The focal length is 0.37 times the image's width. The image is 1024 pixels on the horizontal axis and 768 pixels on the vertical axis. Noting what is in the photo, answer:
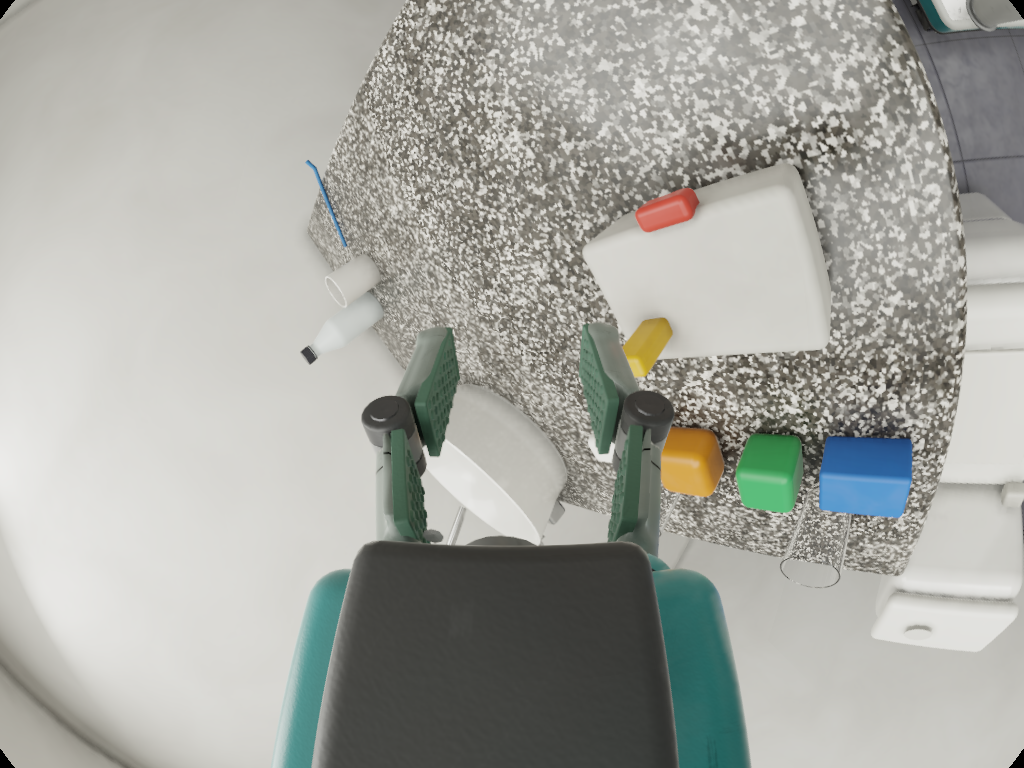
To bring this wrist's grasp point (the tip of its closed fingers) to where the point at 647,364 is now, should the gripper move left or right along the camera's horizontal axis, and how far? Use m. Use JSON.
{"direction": "right", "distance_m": 0.079}

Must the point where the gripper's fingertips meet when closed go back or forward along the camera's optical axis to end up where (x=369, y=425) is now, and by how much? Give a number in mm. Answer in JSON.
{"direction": "back", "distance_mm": 38}

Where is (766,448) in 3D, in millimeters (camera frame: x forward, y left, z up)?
(299, -241, -61)

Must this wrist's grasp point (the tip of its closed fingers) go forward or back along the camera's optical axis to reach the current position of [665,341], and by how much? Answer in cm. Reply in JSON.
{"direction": "forward", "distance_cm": 9.5}

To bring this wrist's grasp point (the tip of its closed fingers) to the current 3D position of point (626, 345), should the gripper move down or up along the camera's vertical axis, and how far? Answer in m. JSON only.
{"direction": "up", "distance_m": 0.020}

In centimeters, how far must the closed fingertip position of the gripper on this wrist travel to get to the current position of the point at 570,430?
45.3

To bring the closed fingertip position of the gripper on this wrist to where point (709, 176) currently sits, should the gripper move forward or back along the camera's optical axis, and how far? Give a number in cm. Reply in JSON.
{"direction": "forward", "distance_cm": 7.5}

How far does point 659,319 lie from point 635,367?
44mm

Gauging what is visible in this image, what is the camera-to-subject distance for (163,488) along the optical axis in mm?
557

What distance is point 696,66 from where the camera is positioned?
16.0 cm

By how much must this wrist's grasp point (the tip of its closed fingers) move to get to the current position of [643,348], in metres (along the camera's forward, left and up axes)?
(0.082, -0.077, 0.017)

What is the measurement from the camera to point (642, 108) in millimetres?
206

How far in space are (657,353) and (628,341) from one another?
0.068ft

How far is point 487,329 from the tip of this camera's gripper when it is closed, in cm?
41.0

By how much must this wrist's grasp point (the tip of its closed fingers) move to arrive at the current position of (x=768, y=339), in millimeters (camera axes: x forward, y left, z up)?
(53, -151, 22)

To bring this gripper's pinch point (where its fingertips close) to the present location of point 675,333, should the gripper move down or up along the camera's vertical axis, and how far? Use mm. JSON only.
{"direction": "up", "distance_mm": 29}

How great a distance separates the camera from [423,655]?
26mm

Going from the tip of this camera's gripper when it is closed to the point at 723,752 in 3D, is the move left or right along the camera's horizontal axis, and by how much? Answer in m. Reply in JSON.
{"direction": "right", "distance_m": 0.026}

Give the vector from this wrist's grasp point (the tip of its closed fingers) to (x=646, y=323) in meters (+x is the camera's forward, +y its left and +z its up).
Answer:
(0.105, -0.088, 0.036)

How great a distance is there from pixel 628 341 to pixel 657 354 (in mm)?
21
